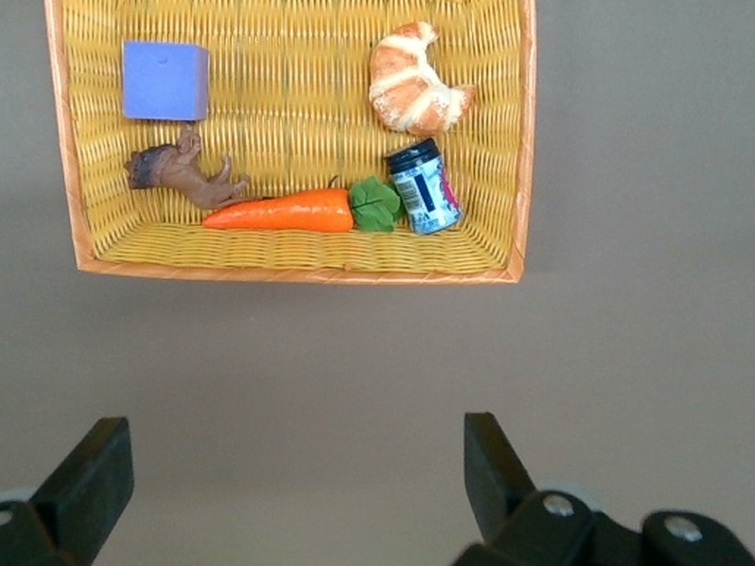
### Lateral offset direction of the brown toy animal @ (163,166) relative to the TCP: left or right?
left

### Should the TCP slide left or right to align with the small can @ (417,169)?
right

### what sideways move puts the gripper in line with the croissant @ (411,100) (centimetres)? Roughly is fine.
right 8cm

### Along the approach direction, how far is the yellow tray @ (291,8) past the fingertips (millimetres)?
371mm

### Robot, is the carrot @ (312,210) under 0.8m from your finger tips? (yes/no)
yes

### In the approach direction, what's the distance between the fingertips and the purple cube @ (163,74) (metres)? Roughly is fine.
0.32m

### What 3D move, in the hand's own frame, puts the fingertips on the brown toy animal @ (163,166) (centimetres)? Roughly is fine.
left 14cm, up 6cm, forward 36cm

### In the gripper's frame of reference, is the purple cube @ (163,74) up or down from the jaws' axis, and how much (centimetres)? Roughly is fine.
up 14cm

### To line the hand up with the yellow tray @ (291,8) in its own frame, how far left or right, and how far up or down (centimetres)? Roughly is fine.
left 3cm, up 21cm

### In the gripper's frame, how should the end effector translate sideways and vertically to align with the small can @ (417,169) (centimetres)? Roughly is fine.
right 8cm, up 6cm

